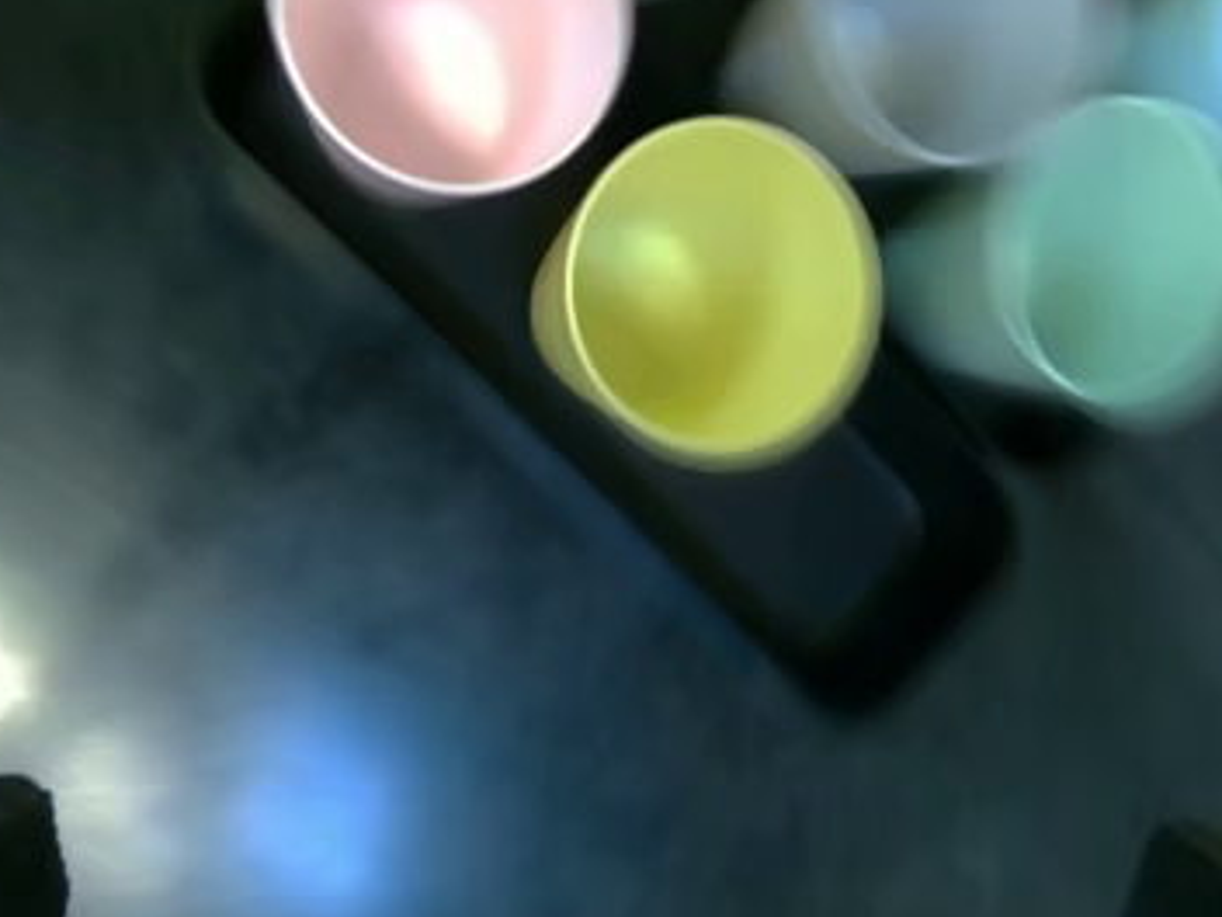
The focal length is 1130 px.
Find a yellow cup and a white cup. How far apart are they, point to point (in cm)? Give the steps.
Yellow cup: pixel (709, 283), depth ~ 31.5 cm
White cup: pixel (925, 39), depth ~ 29.8 cm
Difference across the image ~ 8.2 cm
Depth difference = 31.5 - 29.8 = 1.7 cm
Straight-line distance = sqrt(difference across the image**2 + depth difference**2) = sqrt(8.2**2 + 1.7**2) = 8.4 cm
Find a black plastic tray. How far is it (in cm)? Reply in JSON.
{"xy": [841, 543], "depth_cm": 36.9}
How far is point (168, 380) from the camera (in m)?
0.316
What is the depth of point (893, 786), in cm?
38.4
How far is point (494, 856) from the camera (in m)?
0.351
